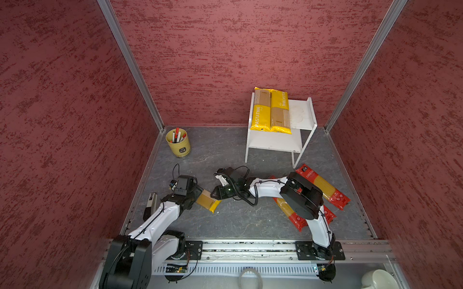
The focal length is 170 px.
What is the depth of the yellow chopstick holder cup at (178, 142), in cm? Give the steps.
True span ≈ 17.1 cm
Opposite edges: (174, 128), (183, 156)
Span in the image = √((183 − 174)² + (156 − 128)²) = 29 px
Depth = focal length × true span ÷ span in the image = 170 × 17.1 ÷ 29 = 100.2 cm
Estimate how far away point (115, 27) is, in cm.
77.3
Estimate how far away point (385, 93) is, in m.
0.796
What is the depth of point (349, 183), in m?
1.010
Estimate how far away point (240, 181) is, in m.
0.757
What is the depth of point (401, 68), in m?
0.716
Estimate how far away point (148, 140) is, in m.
1.110
